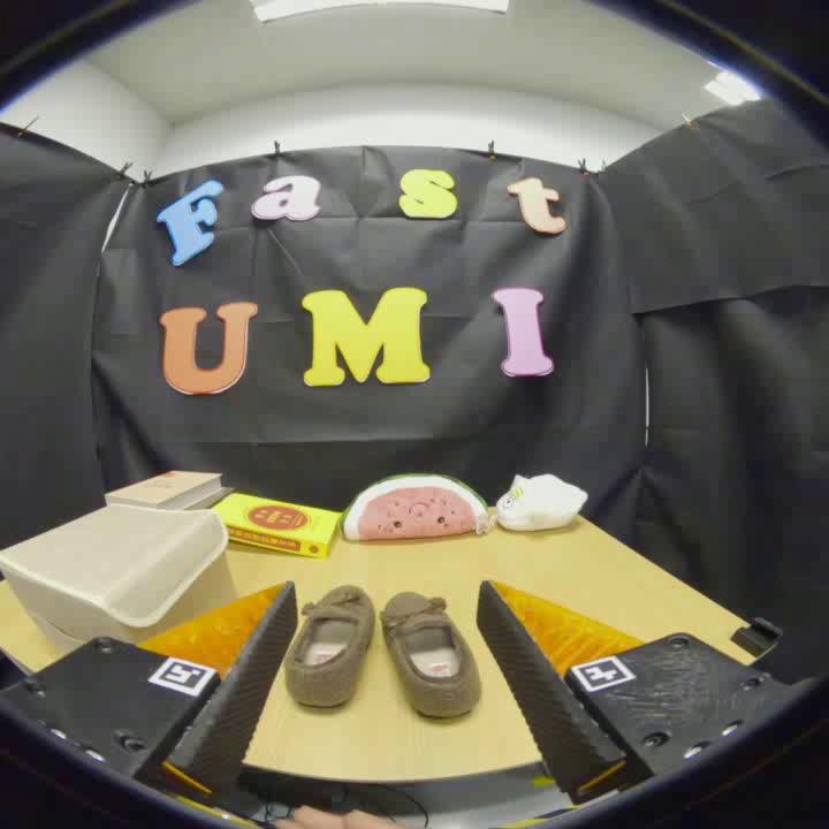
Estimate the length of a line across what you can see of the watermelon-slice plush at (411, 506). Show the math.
Physical size ≈ 28.4 cm
Edges: (348, 509), (485, 503)
Size in the image = √((485 − 348)² + (509 − 503)²) = 137 px
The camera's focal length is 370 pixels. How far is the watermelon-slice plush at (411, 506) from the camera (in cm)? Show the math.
Distance = focal length × physical size / size in the image = 370 × 28.4 / 137 = 76.7 cm
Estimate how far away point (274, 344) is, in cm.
104.6
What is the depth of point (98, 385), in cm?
97.1
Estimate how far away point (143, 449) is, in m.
1.017
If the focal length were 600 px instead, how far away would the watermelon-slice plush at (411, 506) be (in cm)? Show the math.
Distance = focal length × physical size / size in the image = 600 × 28.4 / 137 = 124.4 cm
